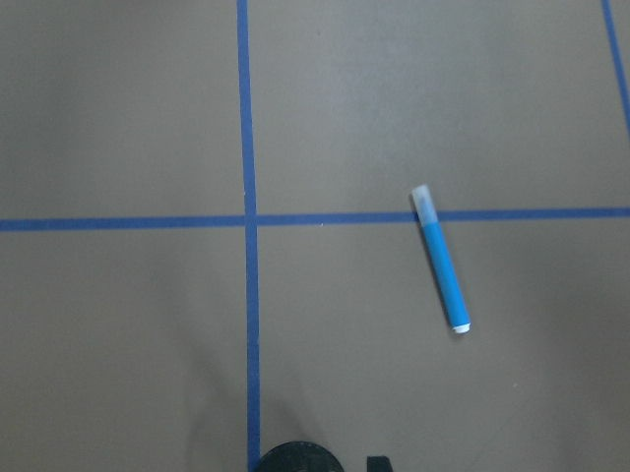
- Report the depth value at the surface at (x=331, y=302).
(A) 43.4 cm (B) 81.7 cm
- A
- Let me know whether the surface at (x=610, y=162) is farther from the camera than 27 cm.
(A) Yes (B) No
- A
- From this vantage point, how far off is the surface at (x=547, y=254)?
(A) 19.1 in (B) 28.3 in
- A
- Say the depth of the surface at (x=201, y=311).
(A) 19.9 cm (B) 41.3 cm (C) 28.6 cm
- B
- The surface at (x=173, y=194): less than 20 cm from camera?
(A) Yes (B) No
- B
